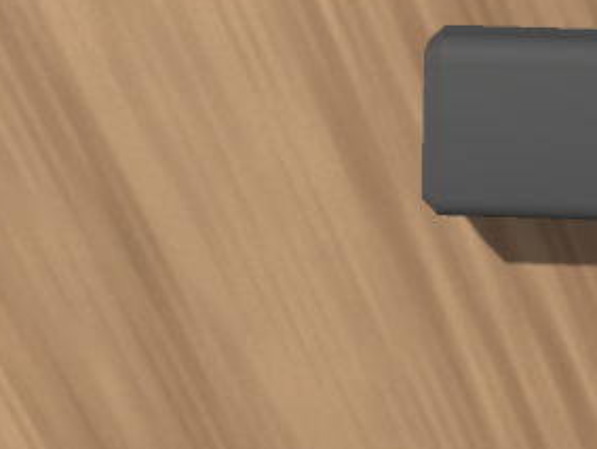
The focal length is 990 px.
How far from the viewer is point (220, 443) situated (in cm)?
18.7

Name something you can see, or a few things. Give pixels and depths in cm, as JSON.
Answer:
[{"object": "charger", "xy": [541, 123], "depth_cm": 13.9}]

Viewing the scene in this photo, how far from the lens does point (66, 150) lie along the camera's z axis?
0.575 ft

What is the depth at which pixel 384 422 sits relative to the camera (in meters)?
0.181

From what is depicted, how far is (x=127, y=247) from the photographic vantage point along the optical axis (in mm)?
179

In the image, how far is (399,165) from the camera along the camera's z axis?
16.6 centimetres

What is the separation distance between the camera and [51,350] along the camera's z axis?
18.7 centimetres

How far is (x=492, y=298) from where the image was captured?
0.170m
